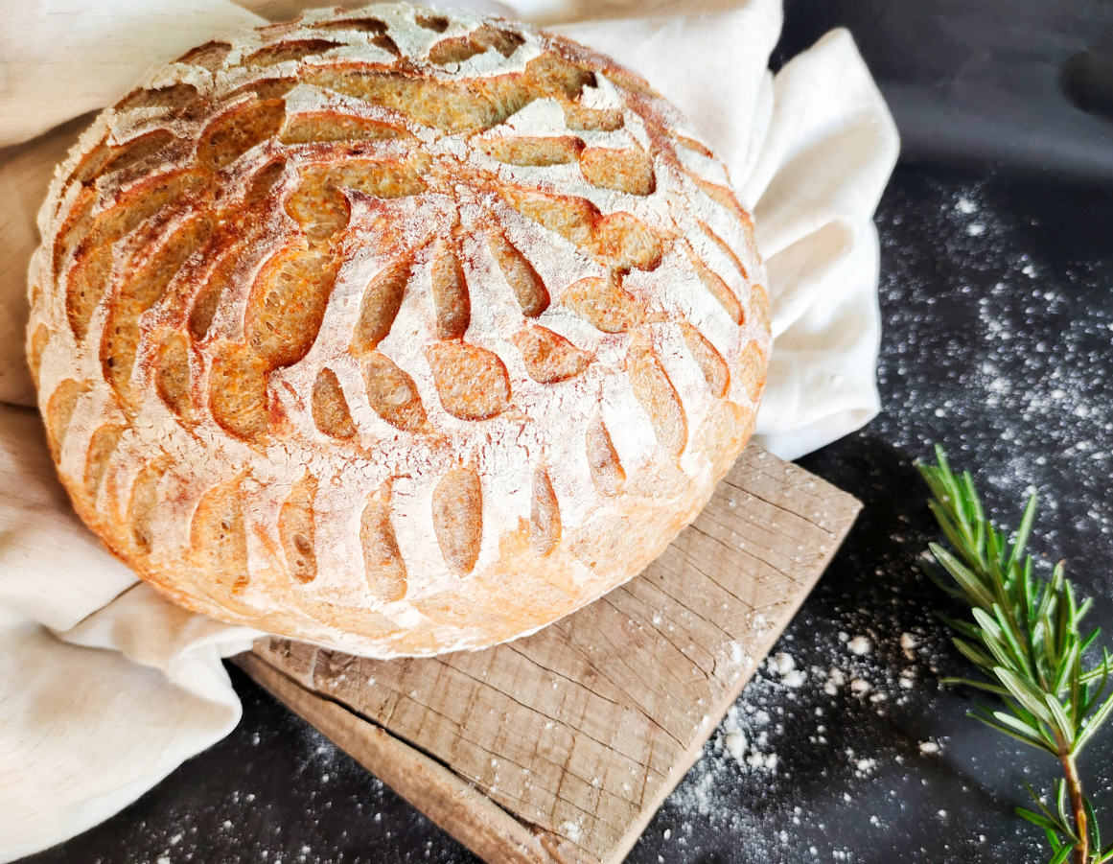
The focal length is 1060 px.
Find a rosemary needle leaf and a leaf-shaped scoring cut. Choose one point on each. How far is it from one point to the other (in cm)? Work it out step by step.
Rosemary needle leaf: pixel (976, 685), depth ≈ 34.9 cm
Leaf-shaped scoring cut: pixel (143, 301), depth ≈ 27.2 cm
Offset across the image ≈ 27.0 cm
Depth offset = 34.9 − 27.2 = 7.7 cm
Distance = √(offset across the image² + depth offset²) = √(27.0² + 7.7²) = 28.1 cm
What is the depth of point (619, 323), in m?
0.275
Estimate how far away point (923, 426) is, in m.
0.451
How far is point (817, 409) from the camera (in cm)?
39.9
